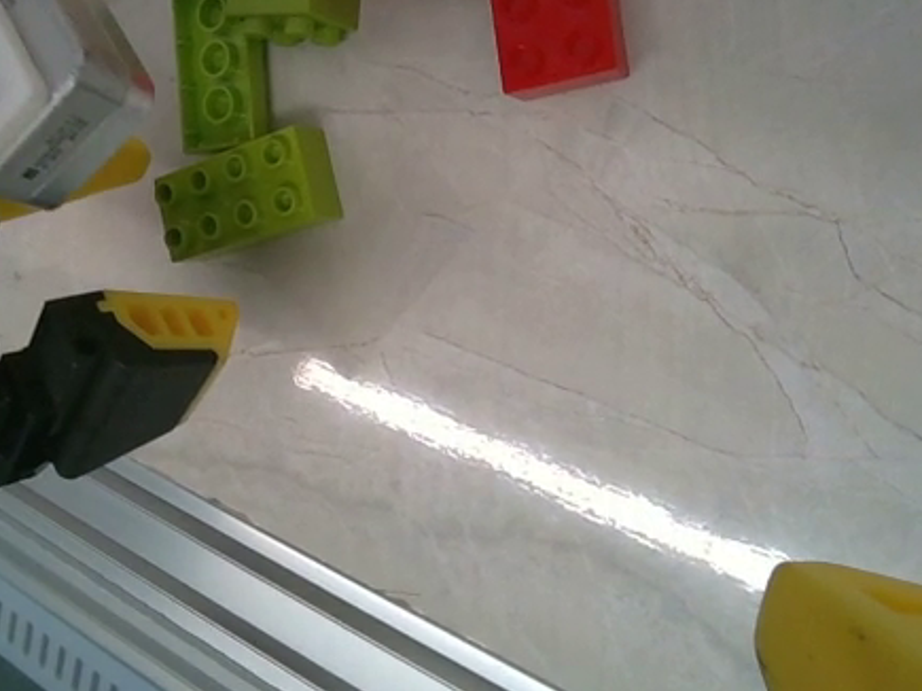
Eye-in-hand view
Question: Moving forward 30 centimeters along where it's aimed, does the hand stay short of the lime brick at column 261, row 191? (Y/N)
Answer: N

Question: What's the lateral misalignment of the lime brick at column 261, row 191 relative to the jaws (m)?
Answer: 0.031 to the left

